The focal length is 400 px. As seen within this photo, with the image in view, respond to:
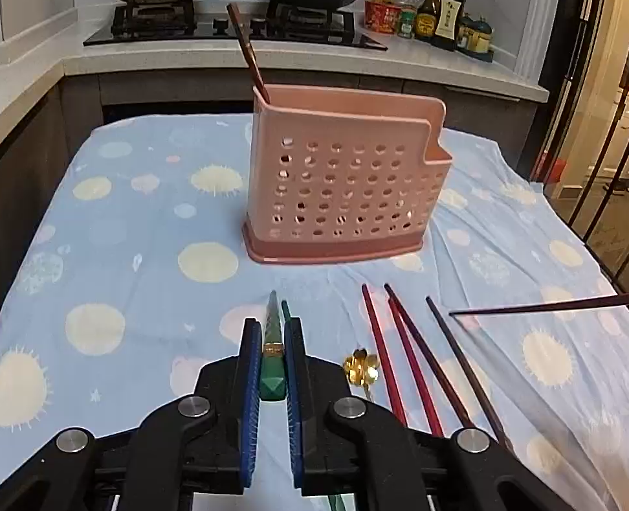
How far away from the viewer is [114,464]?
6.0 cm

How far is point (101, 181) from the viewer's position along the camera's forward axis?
15.98 inches

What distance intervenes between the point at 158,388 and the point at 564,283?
43.7 centimetres

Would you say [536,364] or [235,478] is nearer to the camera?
[235,478]

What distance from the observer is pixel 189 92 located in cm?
77.7

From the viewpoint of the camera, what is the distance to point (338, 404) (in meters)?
0.076

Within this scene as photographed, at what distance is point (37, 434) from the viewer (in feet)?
0.637

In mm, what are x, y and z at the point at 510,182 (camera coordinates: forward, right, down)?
(582, 320, -111)

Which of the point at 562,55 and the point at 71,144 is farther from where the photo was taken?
the point at 562,55

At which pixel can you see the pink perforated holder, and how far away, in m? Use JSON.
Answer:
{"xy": [343, 188], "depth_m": 0.324}

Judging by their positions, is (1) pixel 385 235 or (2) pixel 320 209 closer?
(2) pixel 320 209

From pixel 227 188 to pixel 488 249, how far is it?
0.308m

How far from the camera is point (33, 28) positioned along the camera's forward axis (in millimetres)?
676

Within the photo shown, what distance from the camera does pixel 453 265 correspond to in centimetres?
39.7

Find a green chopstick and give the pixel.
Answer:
[272,363]

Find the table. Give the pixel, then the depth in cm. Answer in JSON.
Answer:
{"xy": [116, 259], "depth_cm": 32.6}

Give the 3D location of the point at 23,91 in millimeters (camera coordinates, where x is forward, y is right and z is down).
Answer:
(471, -461, -257)

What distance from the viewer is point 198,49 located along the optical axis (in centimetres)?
71.4

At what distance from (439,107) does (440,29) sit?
100.1 centimetres

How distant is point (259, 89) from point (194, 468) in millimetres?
293
